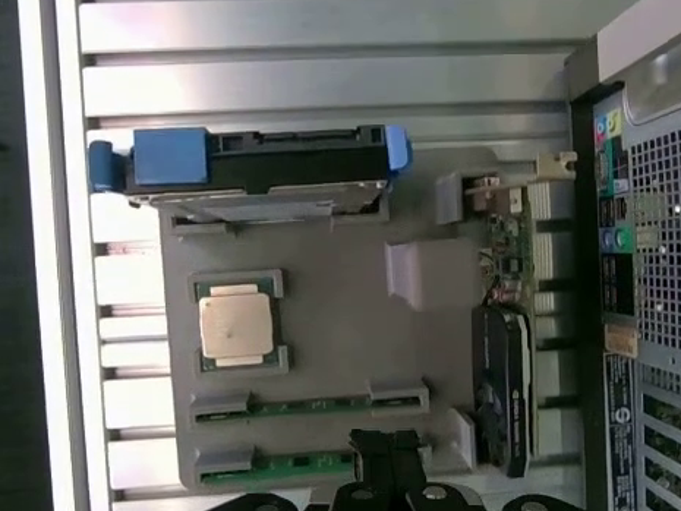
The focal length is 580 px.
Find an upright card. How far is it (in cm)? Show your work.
Position in the image: (503, 382)
Opposite edges: (500, 303), (505, 473)
Span in pixels = √((505 - 500)² + (473 - 303)²) = 170 px
True span ≈ 9.3 cm
Depth = focal length · true span / span in pixels = 580 · 9.3 / 170 = 31.7 cm
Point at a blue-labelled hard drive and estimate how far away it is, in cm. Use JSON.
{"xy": [262, 167], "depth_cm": 21.8}
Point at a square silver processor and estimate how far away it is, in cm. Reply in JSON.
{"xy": [235, 325], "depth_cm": 35.1}
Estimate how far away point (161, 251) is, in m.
0.364
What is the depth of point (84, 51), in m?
0.364
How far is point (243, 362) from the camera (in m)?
0.354
